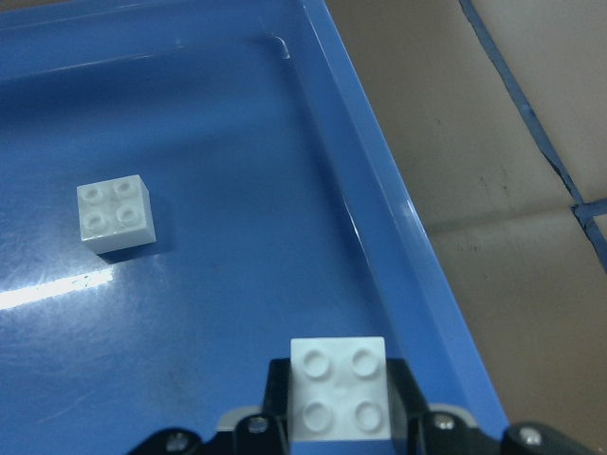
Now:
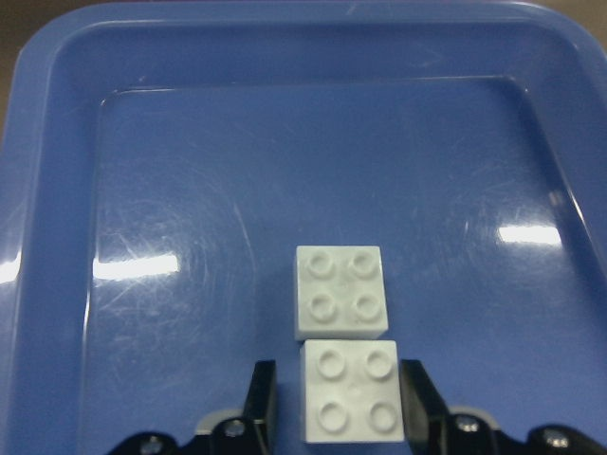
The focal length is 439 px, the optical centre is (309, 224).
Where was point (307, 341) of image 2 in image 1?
[87, 245]
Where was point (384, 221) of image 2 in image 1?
[164, 160]
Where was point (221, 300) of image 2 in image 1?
[36, 235]
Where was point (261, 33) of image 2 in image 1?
[48, 32]
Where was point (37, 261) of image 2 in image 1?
out of view
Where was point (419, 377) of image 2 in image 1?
on the gripper
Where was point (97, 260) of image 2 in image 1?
out of view
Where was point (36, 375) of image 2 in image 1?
out of view
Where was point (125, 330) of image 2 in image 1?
out of view
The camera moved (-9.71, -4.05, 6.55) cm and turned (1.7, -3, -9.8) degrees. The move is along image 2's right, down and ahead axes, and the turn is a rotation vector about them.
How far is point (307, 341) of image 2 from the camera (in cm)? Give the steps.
Match in image 1: (87, 245)
Lens distortion: small
Without the rotation = (87, 245) rotated by (-1.7, 3, 9.8) degrees = (114, 222)
Disparity in x = 114 - 307 = -193 px
Pixels from centre = 114 - 309 = -195 px
Depth = (focal length · move right - pixels from centre · move ahead) / disparity = (439 · (-9.71) - (-195) · 6.55) / (-193) = (-4262.69 - (-1277.25)) / (-193) = -2985.44 / (-193) = 15.5 cm
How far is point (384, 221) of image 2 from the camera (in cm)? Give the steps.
Match in image 1: (164, 160)
Lens distortion: small
Without the rotation = (164, 160) rotated by (-1.7, 3, 9.8) degrees = (201, 153)
Disparity in x = 201 - 384 = -183 px
Pixels from centre = 201 - 309 = -108 px
Depth = (focal length · move right - pixels from centre · move ahead) / disparity = (439 · (-9.71) - (-108) · 6.55) / (-183) = (-4262.69 - (-707.4)) / (-183) = -3555.29 / (-183) = 19.4 cm
